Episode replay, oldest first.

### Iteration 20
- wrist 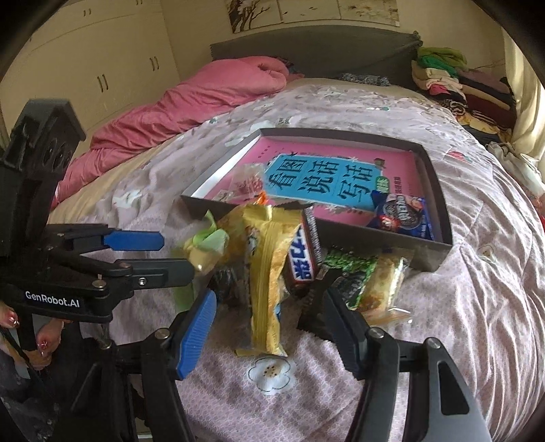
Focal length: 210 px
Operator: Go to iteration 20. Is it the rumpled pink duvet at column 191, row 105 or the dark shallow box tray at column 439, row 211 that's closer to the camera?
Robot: the dark shallow box tray
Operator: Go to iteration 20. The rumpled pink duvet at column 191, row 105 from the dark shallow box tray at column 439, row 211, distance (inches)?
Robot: 31.6 in

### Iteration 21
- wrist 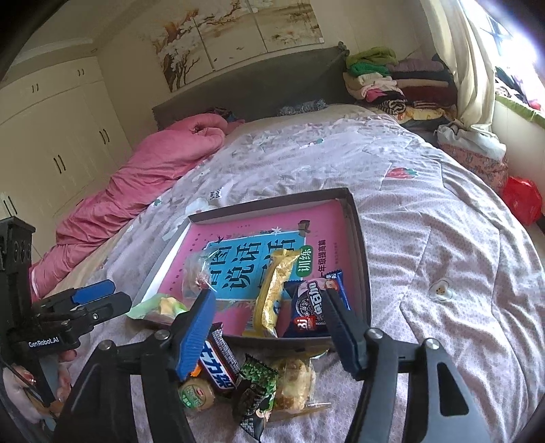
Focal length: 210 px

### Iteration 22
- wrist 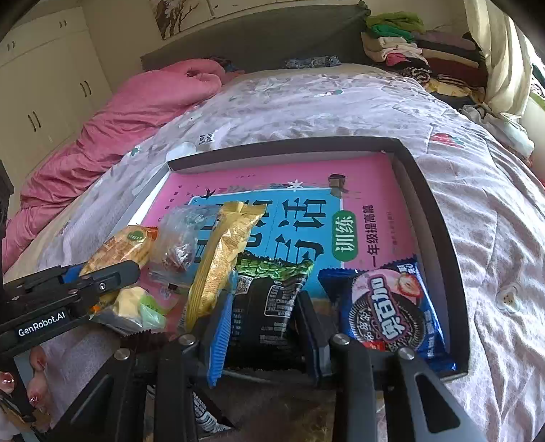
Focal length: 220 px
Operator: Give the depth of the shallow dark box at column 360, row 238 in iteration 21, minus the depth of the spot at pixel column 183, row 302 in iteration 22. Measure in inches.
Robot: 2.8 in

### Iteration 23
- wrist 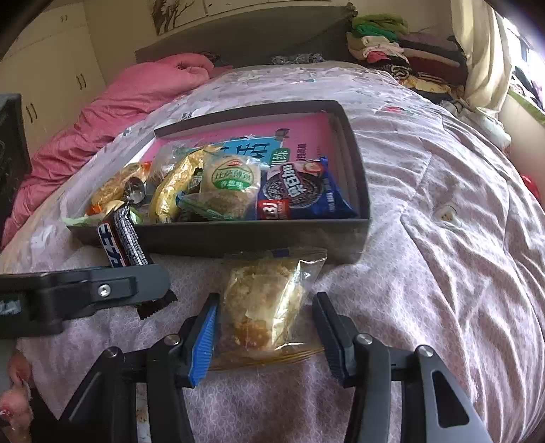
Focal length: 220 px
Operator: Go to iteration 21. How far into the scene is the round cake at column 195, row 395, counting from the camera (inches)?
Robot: 5.7 in
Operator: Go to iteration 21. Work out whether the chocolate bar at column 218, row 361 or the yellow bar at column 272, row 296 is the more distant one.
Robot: the yellow bar
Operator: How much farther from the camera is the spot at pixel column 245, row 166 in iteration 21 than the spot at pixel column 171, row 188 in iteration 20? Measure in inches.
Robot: 11.3 in
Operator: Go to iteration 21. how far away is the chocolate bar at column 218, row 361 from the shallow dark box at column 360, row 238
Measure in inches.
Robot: 7.7 in
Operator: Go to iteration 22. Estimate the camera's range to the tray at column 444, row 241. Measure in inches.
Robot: 4.5 in
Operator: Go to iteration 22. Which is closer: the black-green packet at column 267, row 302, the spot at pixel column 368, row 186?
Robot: the black-green packet at column 267, row 302
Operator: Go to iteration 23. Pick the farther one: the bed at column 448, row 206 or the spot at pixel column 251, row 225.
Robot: the bed at column 448, row 206
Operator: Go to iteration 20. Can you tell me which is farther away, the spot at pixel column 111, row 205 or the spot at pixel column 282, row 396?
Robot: the spot at pixel column 111, row 205
